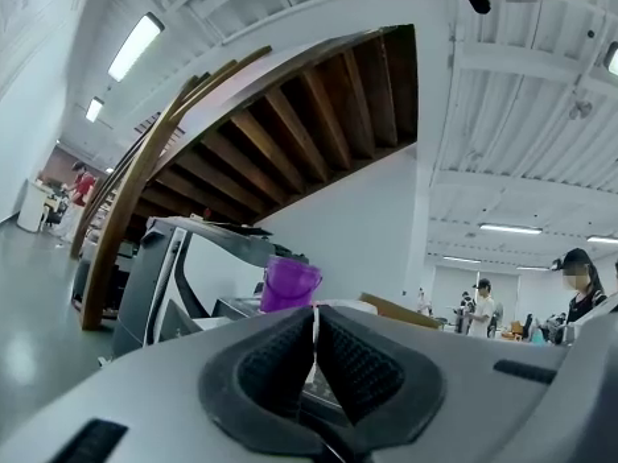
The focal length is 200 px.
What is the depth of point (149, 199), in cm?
148.3
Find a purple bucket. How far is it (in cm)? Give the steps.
Position in the image: (292, 280)
Edges: (265, 283), (313, 291)
Apparent size = sqrt((313 - 265)^2 + (291 - 283)^2) = 49 px
Actual size: about 13.4 cm
Depth = focal length * actual size / apparent size = 200 * 13.4 / 49 = 54.7 cm
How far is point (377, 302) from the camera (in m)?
1.182
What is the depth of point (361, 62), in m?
1.208
